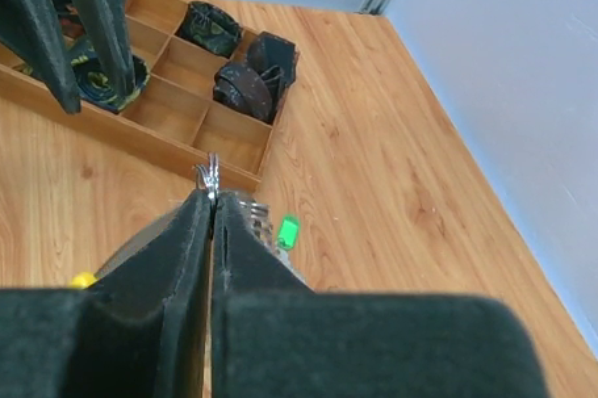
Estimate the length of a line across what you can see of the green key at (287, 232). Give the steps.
Actual span ≈ 4.2 cm
Edge pixels: (285, 249), (291, 215)
Span in the image = √((291 - 285)² + (249 - 215)²) = 35 px
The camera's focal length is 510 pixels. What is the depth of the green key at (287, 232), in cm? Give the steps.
Depth = focal length · actual span / span in the image = 510 · 4.2 / 35 = 61.2 cm
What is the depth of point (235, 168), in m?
0.58
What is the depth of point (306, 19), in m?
0.90
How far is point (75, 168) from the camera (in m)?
0.56
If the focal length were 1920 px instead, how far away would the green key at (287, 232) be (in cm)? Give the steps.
Depth = focal length · actual span / span in the image = 1920 · 4.2 / 35 = 230.4 cm
